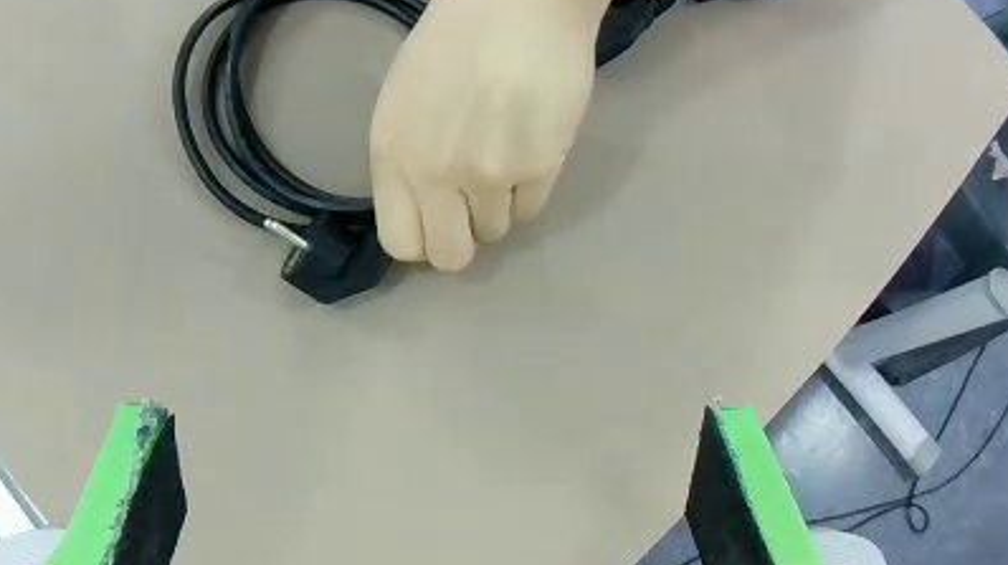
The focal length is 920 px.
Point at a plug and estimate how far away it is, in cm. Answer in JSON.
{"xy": [338, 259], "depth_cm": 41.4}
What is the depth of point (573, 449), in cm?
42.1
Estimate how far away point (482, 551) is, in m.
0.408
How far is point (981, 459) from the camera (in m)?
1.301
